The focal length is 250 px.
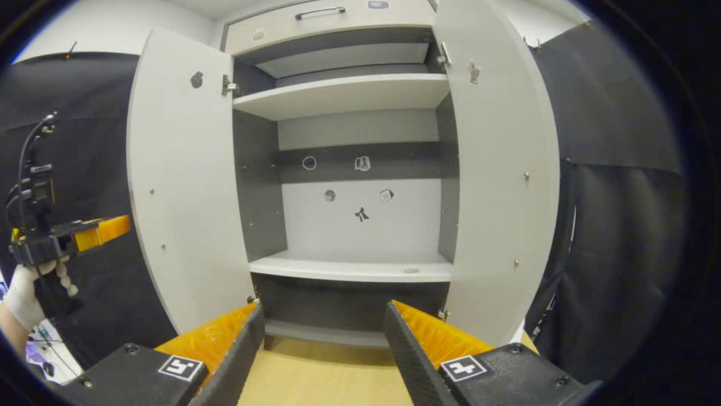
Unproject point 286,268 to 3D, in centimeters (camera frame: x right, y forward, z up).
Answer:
(-17.7, 55.4, -18.3)

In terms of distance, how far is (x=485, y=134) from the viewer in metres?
0.298

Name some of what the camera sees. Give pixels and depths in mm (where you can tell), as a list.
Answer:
- open shoe cabinet (357,186): 786 mm
- wooden floor (327,405)

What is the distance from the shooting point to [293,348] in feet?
2.253

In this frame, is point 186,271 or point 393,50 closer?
point 186,271

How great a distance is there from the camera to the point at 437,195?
753 mm

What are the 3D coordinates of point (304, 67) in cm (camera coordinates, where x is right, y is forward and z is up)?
(-15.2, 62.3, 47.3)

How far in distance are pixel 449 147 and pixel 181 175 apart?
600 millimetres

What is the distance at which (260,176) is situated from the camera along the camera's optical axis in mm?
650

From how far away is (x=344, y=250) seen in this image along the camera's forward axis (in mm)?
839

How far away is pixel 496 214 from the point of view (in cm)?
28.4

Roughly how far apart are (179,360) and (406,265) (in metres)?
0.591

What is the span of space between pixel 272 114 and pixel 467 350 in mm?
708

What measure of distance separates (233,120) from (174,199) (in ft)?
0.913

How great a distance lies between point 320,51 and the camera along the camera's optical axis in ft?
1.713

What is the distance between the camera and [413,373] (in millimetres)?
82

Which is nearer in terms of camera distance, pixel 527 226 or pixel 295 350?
pixel 527 226

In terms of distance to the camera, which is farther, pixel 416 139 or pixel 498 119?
pixel 416 139
